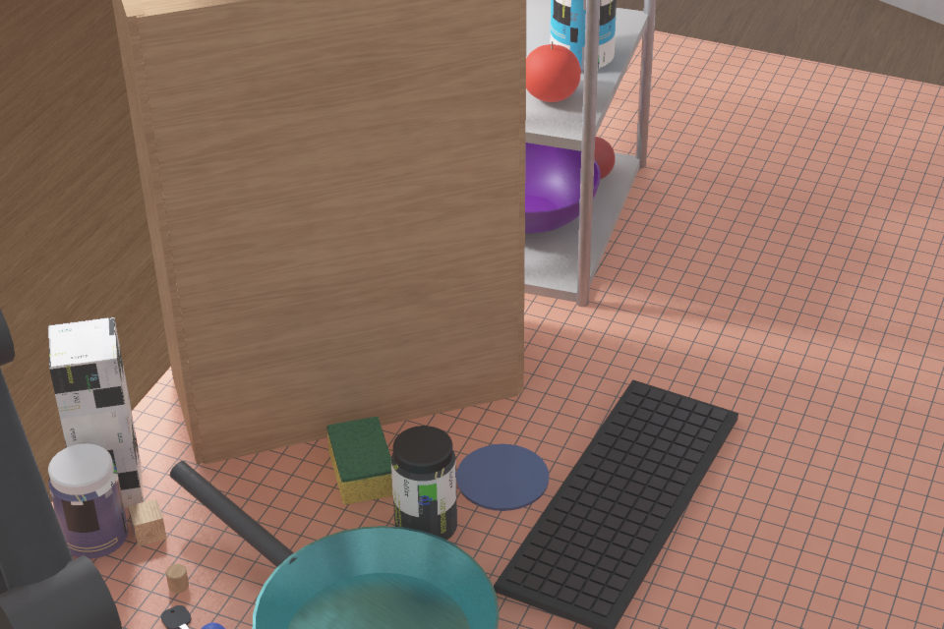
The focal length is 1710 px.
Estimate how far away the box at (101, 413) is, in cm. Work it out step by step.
Real size ≈ 7.1 cm
Edge pixels: (61, 421), (130, 409)
Size in pixels = √((130 − 61)² + (421 − 409)²) = 70 px
Depth = focal length × real size / size in pixels = 1710 × 7.1 / 70 = 173.4 cm
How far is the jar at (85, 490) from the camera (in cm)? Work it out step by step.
Real size ≈ 12.0 cm
Edge pixels: (75, 446), (100, 557)
Size in pixels = √((100 − 75)² + (557 − 446)²) = 114 px
Depth = focal length × real size / size in pixels = 1710 × 12.0 / 114 = 180.0 cm
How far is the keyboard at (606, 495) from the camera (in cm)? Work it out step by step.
Real size ≈ 13.1 cm
Edge pixels: (569, 474), (670, 533)
Size in pixels = √((670 − 569)² + (533 − 474)²) = 117 px
Depth = focal length × real size / size in pixels = 1710 × 13.1 / 117 = 191.5 cm
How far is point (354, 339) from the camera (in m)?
1.853
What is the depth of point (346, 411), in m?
1.912
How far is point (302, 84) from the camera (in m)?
1.643
